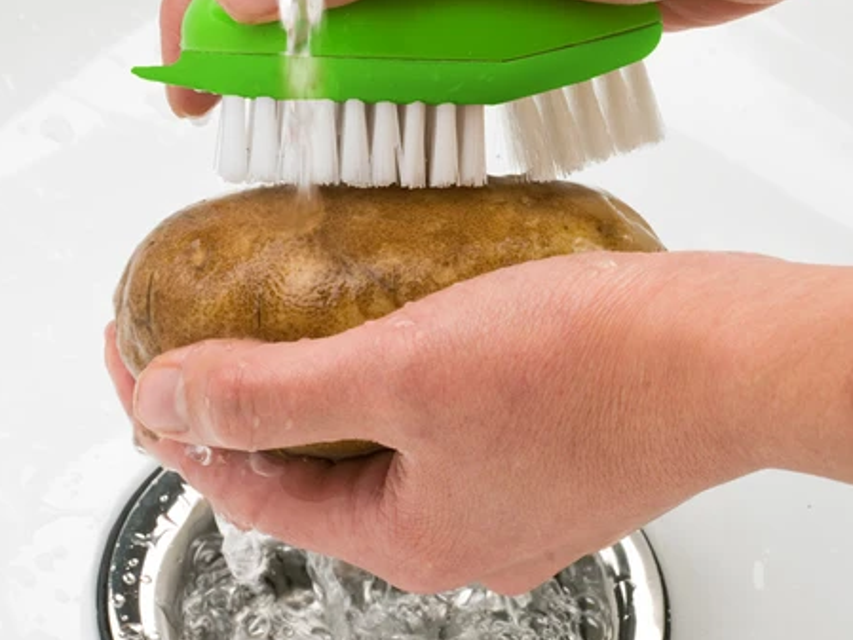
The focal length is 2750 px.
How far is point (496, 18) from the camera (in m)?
0.515
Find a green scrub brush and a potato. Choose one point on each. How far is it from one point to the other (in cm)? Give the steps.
Green scrub brush: pixel (424, 84), depth ≈ 51.9 cm
Potato: pixel (342, 261), depth ≈ 51.5 cm
Offset in the image plane ≈ 3.6 cm
Depth offset = 51.9 - 51.5 = 0.4 cm
Total distance = sqrt(offset in the image plane^2 + depth offset^2) = sqrt(3.6^2 + 0.4^2) = 3.6 cm
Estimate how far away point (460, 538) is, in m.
0.509
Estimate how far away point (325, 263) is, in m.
0.515
